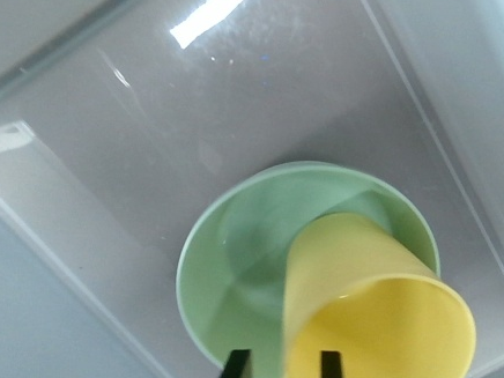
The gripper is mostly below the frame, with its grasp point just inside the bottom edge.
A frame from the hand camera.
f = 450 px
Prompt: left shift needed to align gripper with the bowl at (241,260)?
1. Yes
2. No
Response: 1

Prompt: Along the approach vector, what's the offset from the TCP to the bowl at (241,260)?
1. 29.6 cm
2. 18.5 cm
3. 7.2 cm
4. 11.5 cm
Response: 3

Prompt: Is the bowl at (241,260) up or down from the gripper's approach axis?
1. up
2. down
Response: 1

